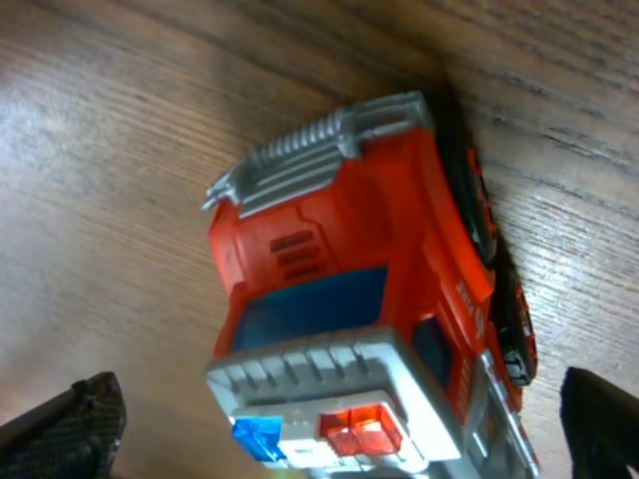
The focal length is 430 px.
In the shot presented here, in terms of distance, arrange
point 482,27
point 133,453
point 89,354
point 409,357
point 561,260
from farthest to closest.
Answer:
1. point 133,453
2. point 89,354
3. point 561,260
4. point 482,27
5. point 409,357

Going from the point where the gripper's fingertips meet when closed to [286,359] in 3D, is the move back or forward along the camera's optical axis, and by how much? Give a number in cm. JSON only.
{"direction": "back", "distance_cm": 2.5}

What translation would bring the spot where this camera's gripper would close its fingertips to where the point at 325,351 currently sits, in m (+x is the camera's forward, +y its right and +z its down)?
(-0.028, -0.001, -0.017)

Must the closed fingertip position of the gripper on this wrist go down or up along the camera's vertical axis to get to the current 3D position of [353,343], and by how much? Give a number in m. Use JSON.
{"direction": "up", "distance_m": 0.019}

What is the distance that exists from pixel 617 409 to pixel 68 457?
0.099 meters

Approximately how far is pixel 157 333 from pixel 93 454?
0.104m

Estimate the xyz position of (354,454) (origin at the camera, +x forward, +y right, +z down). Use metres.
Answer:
(0.067, 0.006, 0.033)

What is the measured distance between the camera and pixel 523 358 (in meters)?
0.105

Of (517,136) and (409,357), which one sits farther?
(517,136)

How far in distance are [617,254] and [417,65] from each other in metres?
0.076

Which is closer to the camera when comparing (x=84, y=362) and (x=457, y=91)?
(x=457, y=91)

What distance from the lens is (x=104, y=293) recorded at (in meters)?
0.180

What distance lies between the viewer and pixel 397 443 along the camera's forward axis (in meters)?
0.066

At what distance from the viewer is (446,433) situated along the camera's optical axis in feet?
0.224

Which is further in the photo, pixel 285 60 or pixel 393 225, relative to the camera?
pixel 285 60

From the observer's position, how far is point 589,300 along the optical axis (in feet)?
0.418

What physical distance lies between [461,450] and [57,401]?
0.071 metres

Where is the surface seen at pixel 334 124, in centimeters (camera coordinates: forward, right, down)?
(9.3, 0.3, -2.5)

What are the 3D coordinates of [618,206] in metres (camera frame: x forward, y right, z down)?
(0.109, 0.078, -0.008)

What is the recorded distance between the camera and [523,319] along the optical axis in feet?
0.362

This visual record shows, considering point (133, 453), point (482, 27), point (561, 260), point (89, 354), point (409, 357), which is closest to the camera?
point (409, 357)

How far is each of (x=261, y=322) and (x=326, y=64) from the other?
6.5cm

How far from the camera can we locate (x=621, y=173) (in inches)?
4.12

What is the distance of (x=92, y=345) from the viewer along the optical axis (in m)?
0.206

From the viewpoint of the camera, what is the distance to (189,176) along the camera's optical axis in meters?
0.136

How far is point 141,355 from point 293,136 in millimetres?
150

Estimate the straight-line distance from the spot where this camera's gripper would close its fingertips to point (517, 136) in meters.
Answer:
0.077
